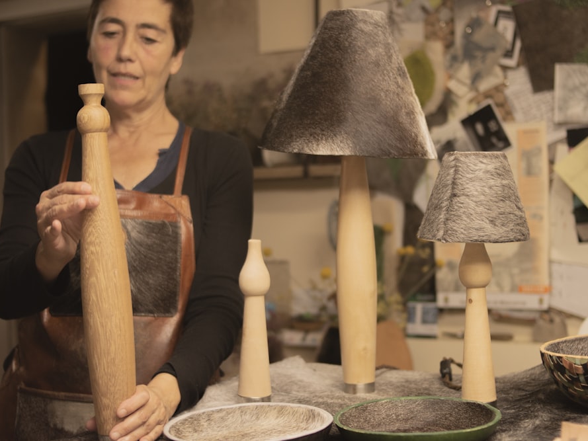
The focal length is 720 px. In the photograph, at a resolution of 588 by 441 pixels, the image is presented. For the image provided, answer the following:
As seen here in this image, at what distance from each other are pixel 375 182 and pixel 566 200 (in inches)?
23.8

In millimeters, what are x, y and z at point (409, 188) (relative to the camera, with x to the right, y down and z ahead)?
(378, -104, 2348)

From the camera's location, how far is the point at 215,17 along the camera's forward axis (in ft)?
8.82

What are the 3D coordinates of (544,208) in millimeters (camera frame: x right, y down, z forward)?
(764, -36, 2171)

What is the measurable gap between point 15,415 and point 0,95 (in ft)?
8.56

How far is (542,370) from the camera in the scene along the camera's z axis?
1084 millimetres

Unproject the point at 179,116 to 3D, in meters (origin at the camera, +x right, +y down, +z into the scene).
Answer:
(-0.44, -0.40, 2.75)

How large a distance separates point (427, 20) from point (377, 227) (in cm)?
69

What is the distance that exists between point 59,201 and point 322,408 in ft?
1.42

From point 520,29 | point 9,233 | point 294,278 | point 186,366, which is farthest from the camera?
point 294,278

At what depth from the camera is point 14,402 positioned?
1310mm

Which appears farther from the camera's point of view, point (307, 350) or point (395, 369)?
point (307, 350)

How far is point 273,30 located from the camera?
2.57 meters

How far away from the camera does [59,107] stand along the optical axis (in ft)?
12.6

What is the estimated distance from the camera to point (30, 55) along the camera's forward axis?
12.3ft

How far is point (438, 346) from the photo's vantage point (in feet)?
7.45

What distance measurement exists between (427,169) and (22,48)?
238cm

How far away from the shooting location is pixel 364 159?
1.09 metres

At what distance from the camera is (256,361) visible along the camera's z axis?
991mm

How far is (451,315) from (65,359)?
4.61ft

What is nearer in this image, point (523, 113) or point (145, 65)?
point (145, 65)

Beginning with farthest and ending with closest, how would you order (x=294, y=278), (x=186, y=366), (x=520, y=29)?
1. (x=294, y=278)
2. (x=520, y=29)
3. (x=186, y=366)
